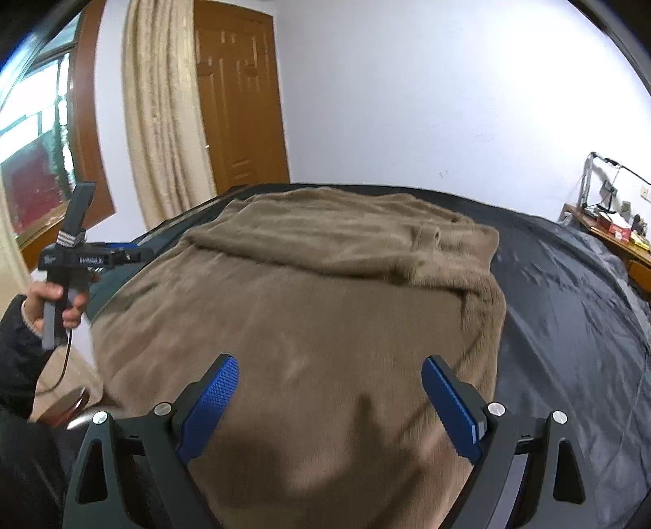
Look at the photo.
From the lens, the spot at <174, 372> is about 18cm away.
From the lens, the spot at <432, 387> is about 10cm away.
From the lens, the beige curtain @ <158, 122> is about 77cm away.
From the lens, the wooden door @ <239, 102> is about 128cm away.
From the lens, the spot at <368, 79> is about 121cm away.
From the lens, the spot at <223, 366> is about 9cm away.
